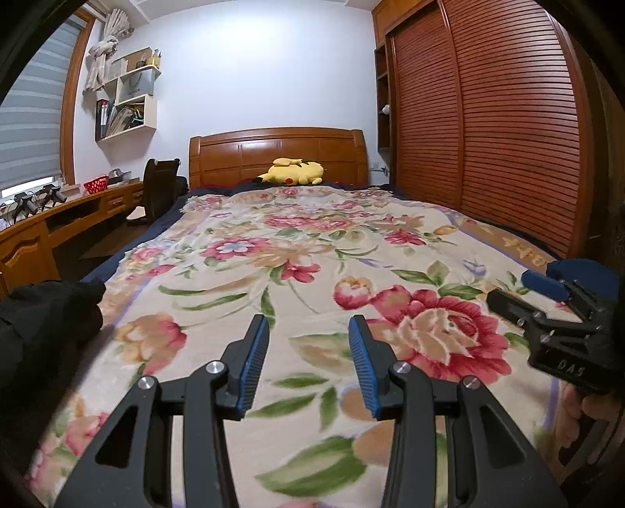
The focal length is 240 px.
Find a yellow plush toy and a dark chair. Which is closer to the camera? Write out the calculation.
Yellow plush toy: at (293, 172), depth ≈ 160.7 cm
Dark chair: at (160, 188), depth ≈ 113.7 cm
Depths: 113.7 < 160.7
Closer to the camera: dark chair
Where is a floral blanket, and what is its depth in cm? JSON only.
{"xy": [297, 250], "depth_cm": 66.5}
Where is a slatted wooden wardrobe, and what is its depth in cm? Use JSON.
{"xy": [488, 117], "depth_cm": 69.3}
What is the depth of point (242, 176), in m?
1.741
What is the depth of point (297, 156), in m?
1.784
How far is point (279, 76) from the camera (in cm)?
156.6
